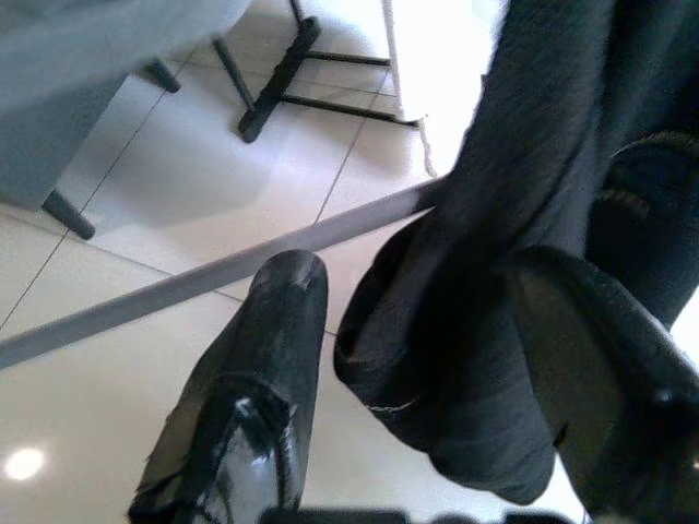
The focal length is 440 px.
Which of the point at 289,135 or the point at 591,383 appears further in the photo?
the point at 289,135

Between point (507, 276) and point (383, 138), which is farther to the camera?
point (383, 138)

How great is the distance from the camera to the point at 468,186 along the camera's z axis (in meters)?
0.089

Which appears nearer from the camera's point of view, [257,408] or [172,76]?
[257,408]

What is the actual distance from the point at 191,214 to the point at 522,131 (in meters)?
0.850

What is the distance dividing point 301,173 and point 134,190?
1.144 feet

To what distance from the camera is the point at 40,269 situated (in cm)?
86.4

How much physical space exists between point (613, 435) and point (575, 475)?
0.042ft

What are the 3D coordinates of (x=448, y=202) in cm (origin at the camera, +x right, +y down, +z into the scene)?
(2.1, -1.2, 9.2)

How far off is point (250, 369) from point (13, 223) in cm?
110.6

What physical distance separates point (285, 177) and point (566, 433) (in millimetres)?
828

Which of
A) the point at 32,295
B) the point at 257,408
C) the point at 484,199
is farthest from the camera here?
the point at 32,295

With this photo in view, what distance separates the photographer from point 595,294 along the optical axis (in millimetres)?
72

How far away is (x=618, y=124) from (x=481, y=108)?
31 millimetres

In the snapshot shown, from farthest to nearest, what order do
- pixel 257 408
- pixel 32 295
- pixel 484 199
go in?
pixel 32 295
pixel 484 199
pixel 257 408

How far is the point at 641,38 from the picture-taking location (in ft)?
0.263

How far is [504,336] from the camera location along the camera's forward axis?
0.102m

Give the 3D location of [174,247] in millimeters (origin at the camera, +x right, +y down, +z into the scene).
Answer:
(-329, -23, 832)

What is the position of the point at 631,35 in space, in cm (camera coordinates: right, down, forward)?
(5.2, -4.1, 8.0)

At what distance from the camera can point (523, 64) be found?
7.3 centimetres

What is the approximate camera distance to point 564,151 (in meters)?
0.081

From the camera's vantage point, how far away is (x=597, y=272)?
0.077 m

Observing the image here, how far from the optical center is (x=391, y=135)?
2.918 ft
